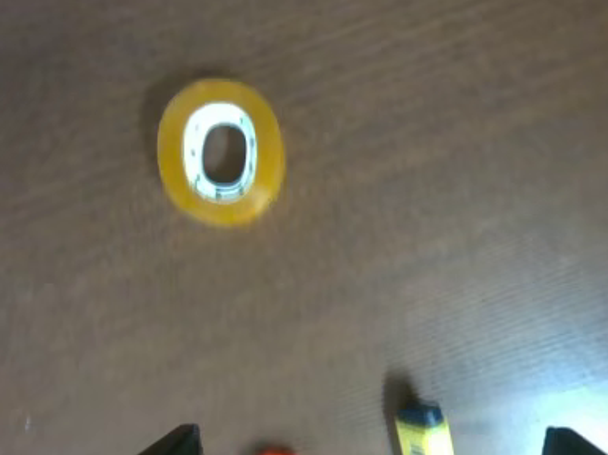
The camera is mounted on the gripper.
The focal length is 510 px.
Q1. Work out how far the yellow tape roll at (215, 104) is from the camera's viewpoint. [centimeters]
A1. 20.8 cm

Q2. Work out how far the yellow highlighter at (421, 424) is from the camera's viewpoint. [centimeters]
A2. 22.7 cm

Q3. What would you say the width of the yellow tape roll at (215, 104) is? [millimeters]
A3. 51 mm

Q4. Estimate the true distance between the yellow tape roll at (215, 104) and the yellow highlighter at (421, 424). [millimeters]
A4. 162 mm

